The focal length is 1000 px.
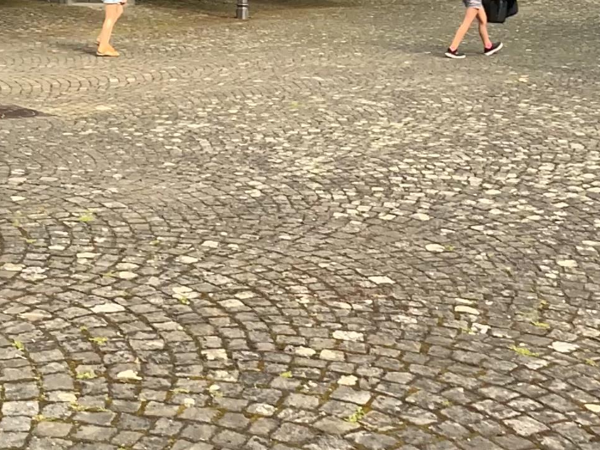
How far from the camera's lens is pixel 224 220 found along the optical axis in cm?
484

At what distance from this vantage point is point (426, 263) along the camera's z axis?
4394 millimetres

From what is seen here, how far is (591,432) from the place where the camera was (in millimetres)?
2798

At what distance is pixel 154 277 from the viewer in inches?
155

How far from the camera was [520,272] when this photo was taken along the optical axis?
14.2 ft

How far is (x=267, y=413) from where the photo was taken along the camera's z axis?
2755mm

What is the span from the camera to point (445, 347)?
3392 mm

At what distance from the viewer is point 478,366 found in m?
3.23

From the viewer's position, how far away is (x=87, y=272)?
3.92 meters

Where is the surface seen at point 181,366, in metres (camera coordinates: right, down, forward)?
(-0.36, 0.43, 3.05)
